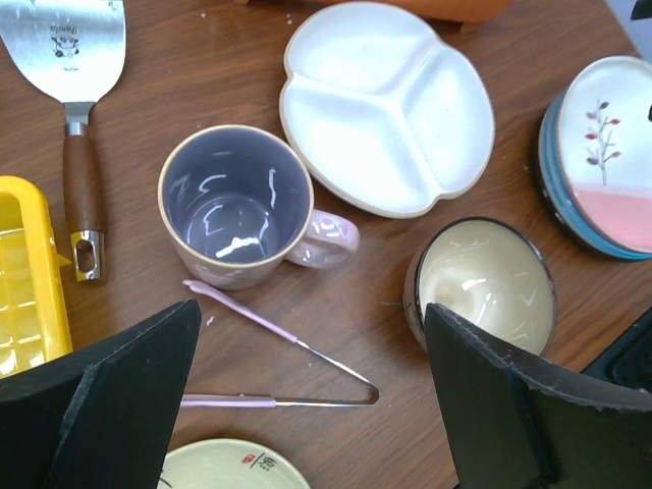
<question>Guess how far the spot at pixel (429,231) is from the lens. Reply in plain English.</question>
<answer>The camera is separated from the spot at pixel (429,231) by 15.1 in.</answer>
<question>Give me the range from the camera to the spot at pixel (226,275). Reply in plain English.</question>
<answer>In this image, the depth of the spot at pixel (226,275) is roughly 9.8 in.</answer>
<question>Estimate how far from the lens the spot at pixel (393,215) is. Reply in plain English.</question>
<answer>The z-distance from the camera to the spot at pixel (393,215) is 13.3 in.</answer>
